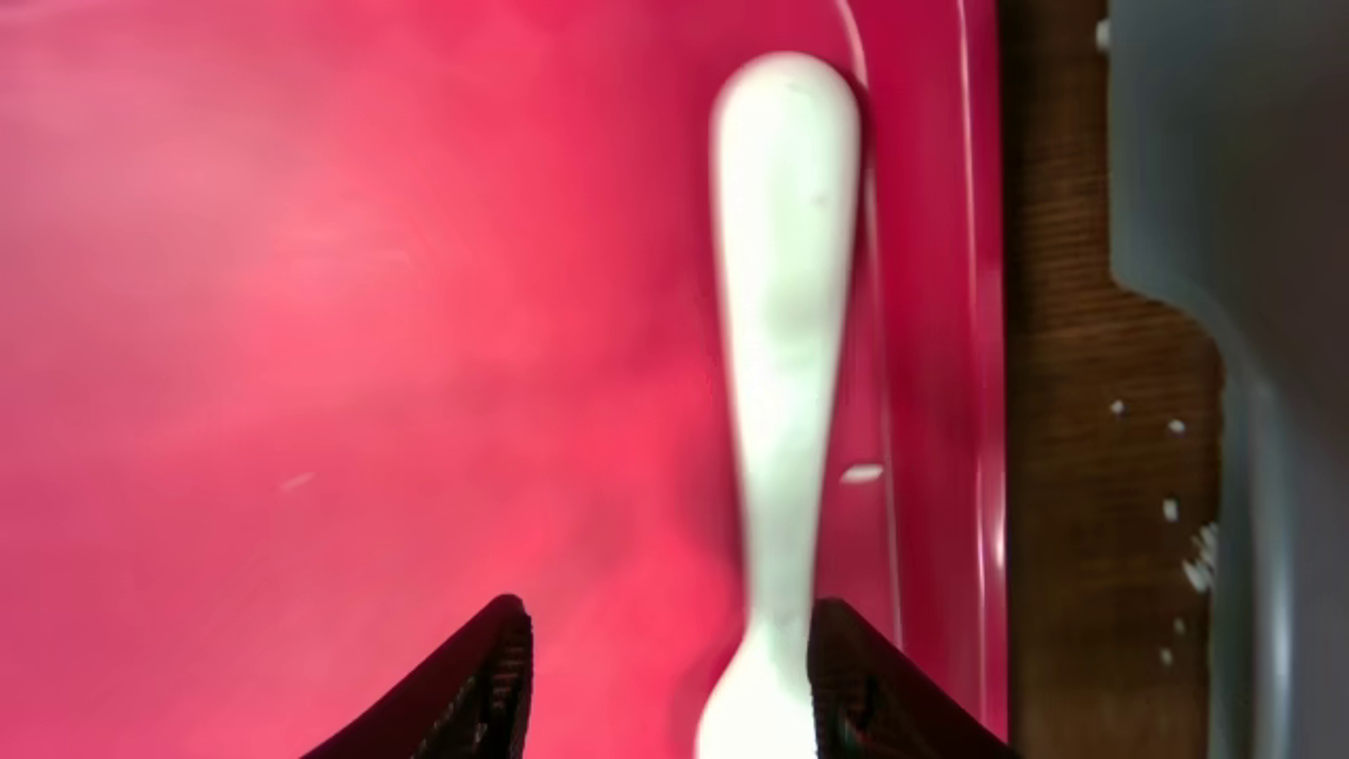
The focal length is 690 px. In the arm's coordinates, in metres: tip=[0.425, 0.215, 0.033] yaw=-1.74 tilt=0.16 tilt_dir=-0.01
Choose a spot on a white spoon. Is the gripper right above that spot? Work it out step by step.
White spoon: pixel (785, 119)
Going straight down, the gripper lands at: (673, 501)
Gap right in the image ≈ 0.016 m
Gap up in the image ≈ 0.070 m
Image right, in the arm's axes = (cos(yaw), sin(yaw)) = (cos(-1.74), sin(-1.74)) = (-0.168, -0.986)
Image up, in the arm's axes = (-sin(yaw), cos(yaw)) = (0.986, -0.168)
Move = gap right × image right + gap up × image up = 0.016 × (-0.168, -0.986) + 0.070 × (0.986, -0.168) = (0.066, -0.028) m
Goal = tip + move = (0.425, 0.215) + (0.066, -0.028) = (0.491, 0.187) m
Distance to move = √(0.066² + (-0.028)²) = 0.072 m
Lined up (within 0.02 m)? 0.072 ≥ 0.02, so no
